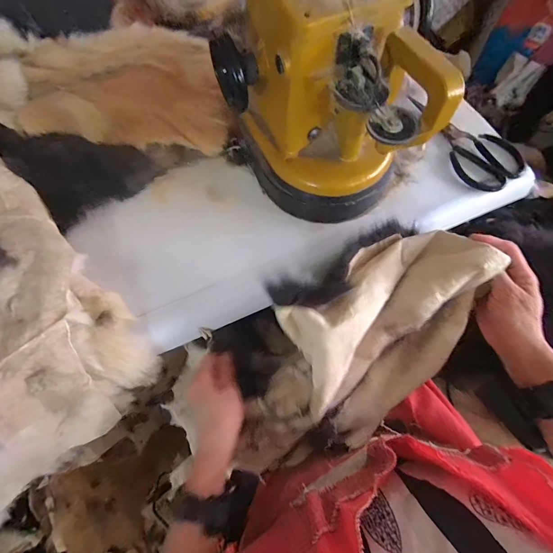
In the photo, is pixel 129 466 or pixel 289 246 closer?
pixel 289 246

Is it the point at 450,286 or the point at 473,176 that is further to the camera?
the point at 473,176

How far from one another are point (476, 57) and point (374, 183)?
1646 mm

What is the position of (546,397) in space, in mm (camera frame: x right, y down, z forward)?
(318, 143, 371)

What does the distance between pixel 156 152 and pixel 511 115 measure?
5.754 ft

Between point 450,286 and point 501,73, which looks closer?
point 450,286

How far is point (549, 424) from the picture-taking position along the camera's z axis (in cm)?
37.0

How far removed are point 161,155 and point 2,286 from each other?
0.933ft

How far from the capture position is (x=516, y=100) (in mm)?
1576

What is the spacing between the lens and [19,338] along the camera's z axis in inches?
15.14

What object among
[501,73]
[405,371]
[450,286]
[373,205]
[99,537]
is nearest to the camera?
[450,286]

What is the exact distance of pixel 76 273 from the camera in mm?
422

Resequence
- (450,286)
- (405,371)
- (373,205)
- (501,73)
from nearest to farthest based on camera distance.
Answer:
(450,286) → (405,371) → (373,205) → (501,73)

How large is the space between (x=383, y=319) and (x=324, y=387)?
0.119 meters

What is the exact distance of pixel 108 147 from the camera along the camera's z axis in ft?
1.583

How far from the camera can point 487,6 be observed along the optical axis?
4.506ft

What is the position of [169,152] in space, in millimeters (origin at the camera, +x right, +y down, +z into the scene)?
(-171, -196, 499)

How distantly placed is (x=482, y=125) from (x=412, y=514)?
604mm

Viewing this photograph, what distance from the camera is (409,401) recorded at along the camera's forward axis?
0.471m

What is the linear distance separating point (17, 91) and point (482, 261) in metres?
0.689

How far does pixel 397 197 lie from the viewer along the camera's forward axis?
489 millimetres

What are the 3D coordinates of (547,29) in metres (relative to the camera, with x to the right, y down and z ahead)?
(1.176, -1.072, 1.363)

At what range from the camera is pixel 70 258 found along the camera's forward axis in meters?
0.434
